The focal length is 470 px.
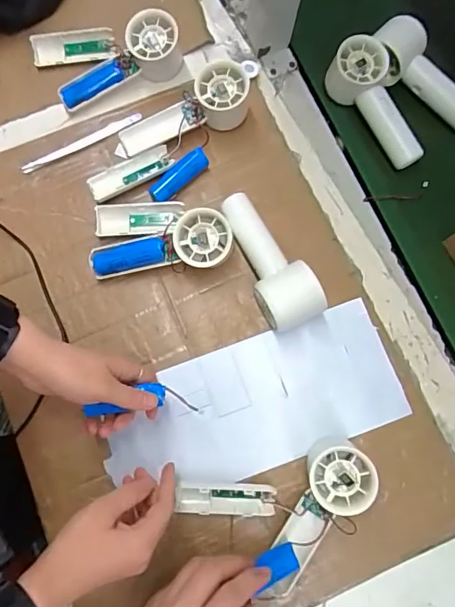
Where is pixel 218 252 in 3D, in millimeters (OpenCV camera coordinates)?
(-9, -50, 458)

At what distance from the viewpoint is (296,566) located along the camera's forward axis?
0.430m

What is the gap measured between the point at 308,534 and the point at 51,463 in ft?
0.843

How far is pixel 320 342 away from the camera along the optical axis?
49.7 centimetres

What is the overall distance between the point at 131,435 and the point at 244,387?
123 mm

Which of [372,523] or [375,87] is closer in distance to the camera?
[372,523]

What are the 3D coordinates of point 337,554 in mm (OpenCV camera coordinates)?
(104, 239, 462)

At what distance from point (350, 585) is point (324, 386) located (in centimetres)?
18.4

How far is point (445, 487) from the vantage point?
478 mm

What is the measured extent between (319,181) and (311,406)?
24.9 cm

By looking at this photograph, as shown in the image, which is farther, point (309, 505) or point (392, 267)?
point (392, 267)

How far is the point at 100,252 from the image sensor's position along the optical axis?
47.9cm

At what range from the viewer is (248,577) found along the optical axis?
0.393 m

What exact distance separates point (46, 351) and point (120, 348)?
123 millimetres

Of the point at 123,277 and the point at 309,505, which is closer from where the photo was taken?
the point at 309,505

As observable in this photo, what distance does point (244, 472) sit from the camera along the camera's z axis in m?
0.470

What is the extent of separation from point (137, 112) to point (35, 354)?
1.018ft

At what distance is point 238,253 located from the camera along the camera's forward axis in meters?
0.501

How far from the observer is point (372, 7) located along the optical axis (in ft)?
2.131

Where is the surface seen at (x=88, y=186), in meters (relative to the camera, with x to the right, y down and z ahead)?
(-0.152, -0.129, 0.503)

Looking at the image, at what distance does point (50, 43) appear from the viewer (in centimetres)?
52.4
